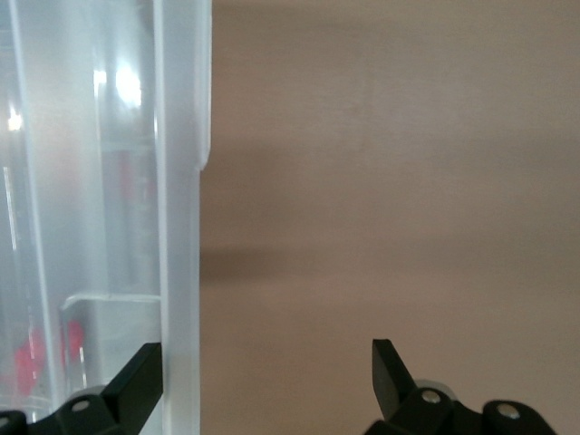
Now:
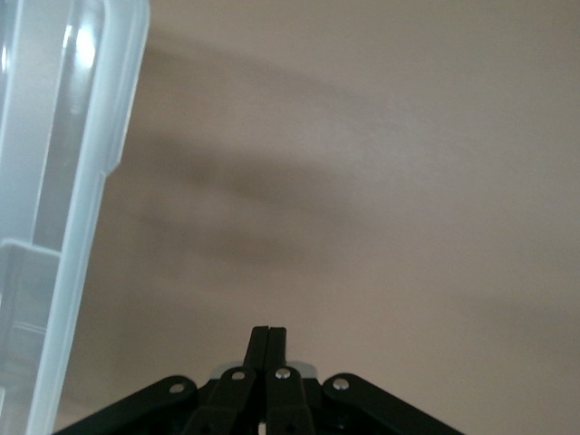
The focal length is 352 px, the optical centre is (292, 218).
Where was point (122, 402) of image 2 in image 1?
on the gripper
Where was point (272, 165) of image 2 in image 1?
[497, 146]
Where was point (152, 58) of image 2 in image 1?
[351, 56]
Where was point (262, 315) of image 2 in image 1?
[501, 305]
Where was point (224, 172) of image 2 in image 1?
[447, 166]
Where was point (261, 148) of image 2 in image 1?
[484, 130]
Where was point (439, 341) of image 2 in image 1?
out of view
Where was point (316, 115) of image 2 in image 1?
[540, 79]
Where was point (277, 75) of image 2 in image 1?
[494, 44]
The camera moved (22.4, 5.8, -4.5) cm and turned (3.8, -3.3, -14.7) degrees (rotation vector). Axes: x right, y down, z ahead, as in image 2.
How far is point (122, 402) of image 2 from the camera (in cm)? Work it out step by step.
Same point in image 1: it moves with the camera, so can't triangulate
Estimated depth ≈ 10.3 cm
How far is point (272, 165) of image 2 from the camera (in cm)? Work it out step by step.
Same point in image 1: (497, 146)
Lens distortion: small
With the camera's turn undone = (497, 146) rotated by (-3.8, 3.3, 14.7) degrees = (533, 226)
Shift in x = 533 - 272 = 261 px
Pixels from centre = 533 - 292 = 241 px
Depth = (focal length · move right - pixels from centre · move ahead) / shift = (352 · 22.4 - 241 · (-4.5)) / 261 = (7884.8 - (-1084.5)) / 261 = 8969.3 / 261 = 34.4 cm
